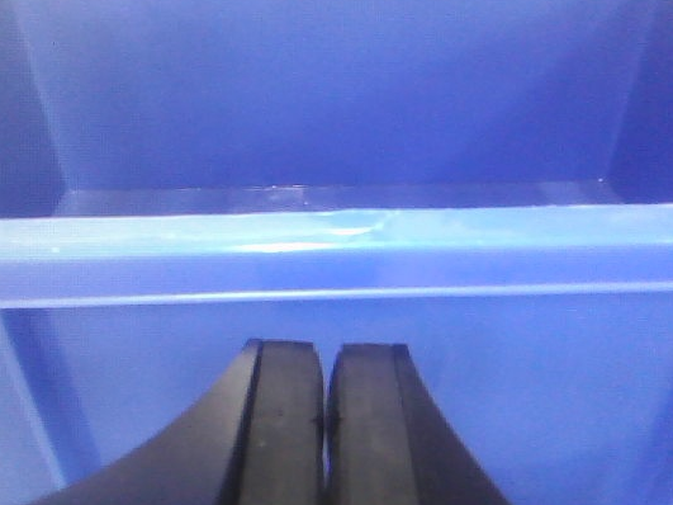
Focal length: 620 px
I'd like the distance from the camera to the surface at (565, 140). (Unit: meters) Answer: 0.491
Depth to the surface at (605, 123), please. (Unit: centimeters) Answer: 48.6
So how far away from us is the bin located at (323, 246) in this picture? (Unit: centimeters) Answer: 14.1
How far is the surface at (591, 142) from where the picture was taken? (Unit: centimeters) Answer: 49.3
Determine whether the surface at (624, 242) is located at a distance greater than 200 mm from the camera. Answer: No
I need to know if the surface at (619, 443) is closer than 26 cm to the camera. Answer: Yes
